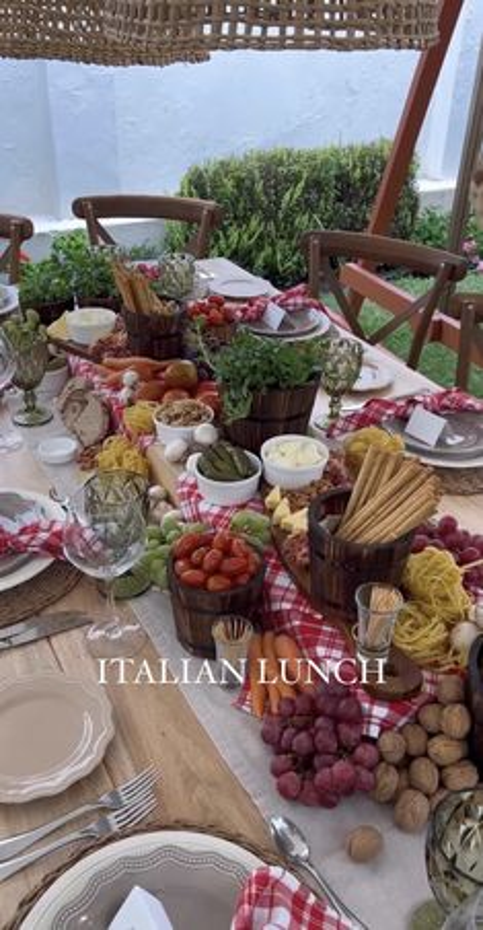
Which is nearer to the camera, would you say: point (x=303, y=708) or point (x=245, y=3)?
point (x=245, y=3)
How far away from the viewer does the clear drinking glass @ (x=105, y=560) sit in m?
1.41 metres
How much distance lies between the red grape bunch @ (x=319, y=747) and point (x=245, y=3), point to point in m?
0.68 metres
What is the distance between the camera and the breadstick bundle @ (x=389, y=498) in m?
1.39 metres
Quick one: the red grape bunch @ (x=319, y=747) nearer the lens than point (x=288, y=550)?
yes
